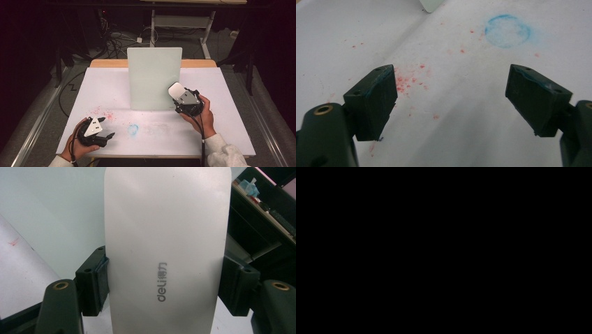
Is the spot at (364, 136) nearer to the camera than the spot at (375, 31), or the other way round? Reply in plain English. -> For the spot at (375, 31) versus the spot at (364, 136), closer to the camera is the spot at (364, 136).
I'm wondering how far the spot at (432, 17) is from the spot at (534, 60). Reply in plain English. -> As the crow flies, the spot at (534, 60) to the spot at (432, 17) is 13 cm.
farther from camera: the spot at (563, 20) than the spot at (399, 136)? -> Yes.
